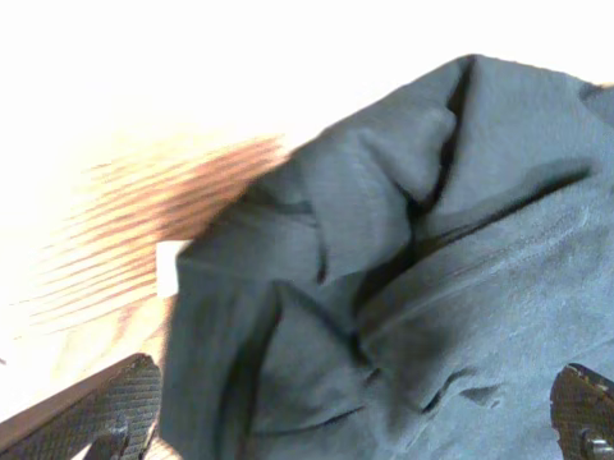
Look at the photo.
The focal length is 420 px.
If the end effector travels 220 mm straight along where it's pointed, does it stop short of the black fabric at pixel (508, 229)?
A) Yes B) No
B
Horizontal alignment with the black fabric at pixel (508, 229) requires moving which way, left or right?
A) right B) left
A
